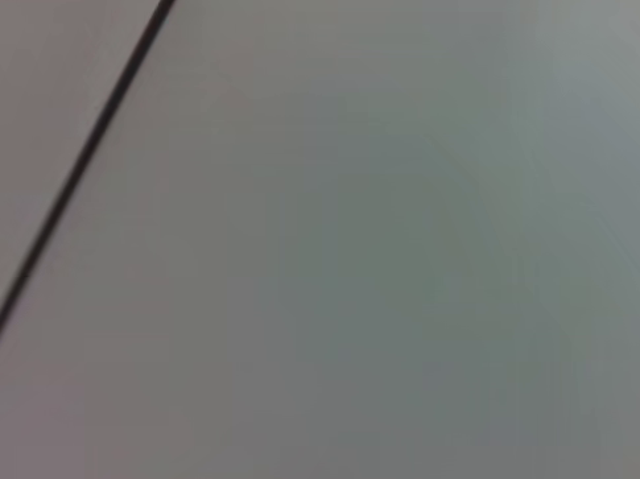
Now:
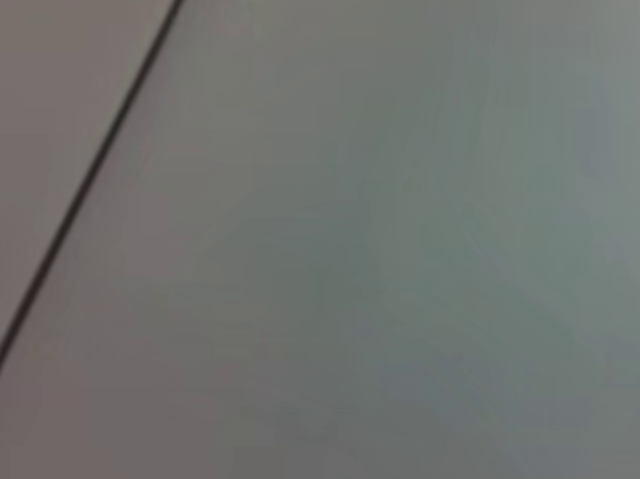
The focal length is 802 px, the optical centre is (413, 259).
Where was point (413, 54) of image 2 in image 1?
out of view
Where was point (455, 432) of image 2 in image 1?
[597, 245]
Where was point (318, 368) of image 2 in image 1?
[465, 149]
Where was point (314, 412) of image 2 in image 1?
[453, 198]
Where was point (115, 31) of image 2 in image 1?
out of view
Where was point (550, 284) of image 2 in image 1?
out of view
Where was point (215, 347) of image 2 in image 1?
[355, 103]
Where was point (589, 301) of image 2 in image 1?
out of view
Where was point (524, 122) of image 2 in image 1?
out of view
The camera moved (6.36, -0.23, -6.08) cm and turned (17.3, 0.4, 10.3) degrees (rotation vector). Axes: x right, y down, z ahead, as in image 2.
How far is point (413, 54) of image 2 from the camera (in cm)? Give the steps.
Match in image 1: out of view, so can't triangulate
Estimated depth ~ 44.4 cm
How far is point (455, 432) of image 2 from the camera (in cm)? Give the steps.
Match in image 1: (597, 245)
Lens distortion: small
With the camera's turn undone = (597, 245) rotated by (-17.3, -0.4, -10.3) degrees = (614, 458)
Disparity in x = 614 - 455 = 159 px
Pixels from centre = 614 - 413 = 201 px
Depth = (focal length * move right - pixels from centre * move ahead) / disparity = (802 * 6.36 - 201 * (-6.08)) / 159 = (5100.72 - (-1222.08)) / 159 = 6322.8 / 159 = 39.8 cm
